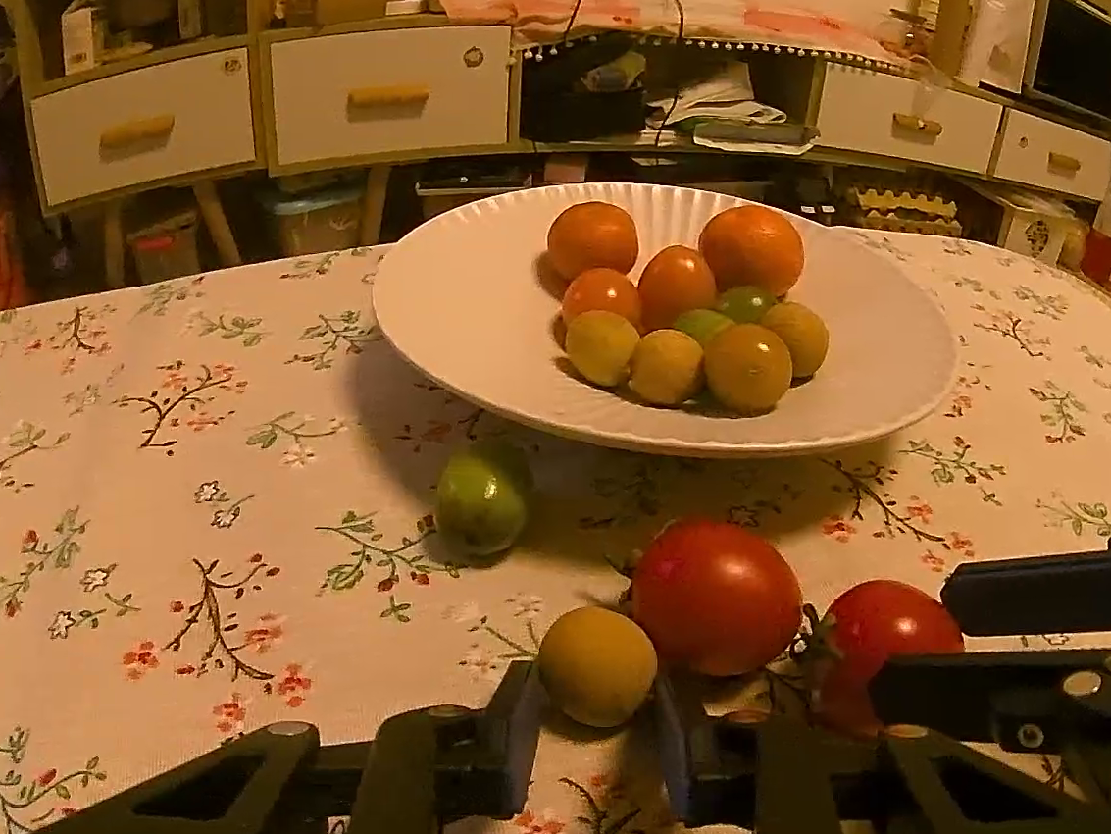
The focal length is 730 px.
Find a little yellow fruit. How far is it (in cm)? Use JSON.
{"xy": [598, 658], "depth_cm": 15.5}
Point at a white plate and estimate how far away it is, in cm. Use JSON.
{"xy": [441, 305], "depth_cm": 24.7}
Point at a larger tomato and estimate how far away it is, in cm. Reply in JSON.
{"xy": [716, 595], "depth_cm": 15.9}
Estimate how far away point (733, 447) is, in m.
0.17
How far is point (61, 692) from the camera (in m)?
0.15
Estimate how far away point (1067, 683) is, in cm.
9.7
